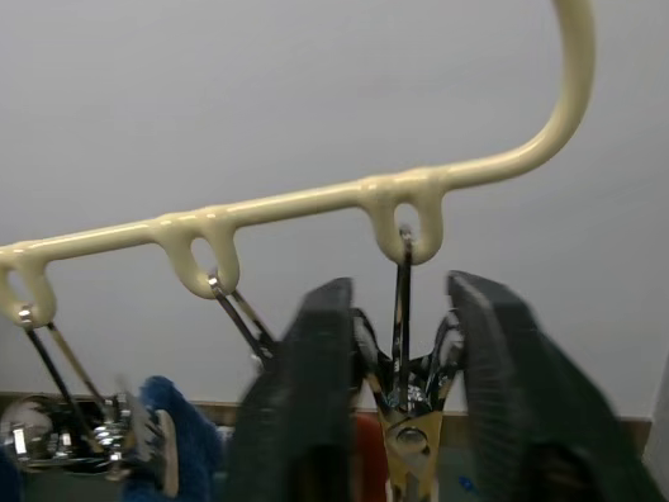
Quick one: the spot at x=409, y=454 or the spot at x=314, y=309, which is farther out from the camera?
the spot at x=409, y=454
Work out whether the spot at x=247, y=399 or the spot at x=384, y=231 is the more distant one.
the spot at x=384, y=231
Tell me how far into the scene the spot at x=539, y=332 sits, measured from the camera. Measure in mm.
about 78 millimetres
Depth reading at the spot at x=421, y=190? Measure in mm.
about 115 millimetres
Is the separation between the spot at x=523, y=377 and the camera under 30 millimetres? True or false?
false
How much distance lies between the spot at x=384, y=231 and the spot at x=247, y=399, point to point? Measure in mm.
about 60 millimetres
